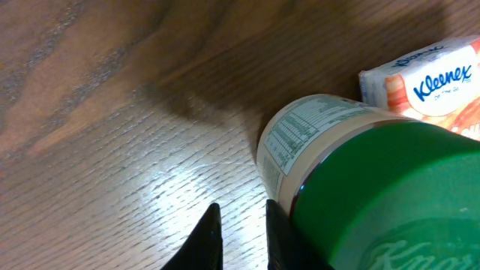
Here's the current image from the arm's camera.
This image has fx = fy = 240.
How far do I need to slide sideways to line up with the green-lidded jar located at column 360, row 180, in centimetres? 3.2 cm to the right.
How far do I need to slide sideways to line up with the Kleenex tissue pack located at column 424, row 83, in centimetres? 8.2 cm to the right.
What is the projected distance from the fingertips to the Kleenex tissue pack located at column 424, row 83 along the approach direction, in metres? 0.035 m.
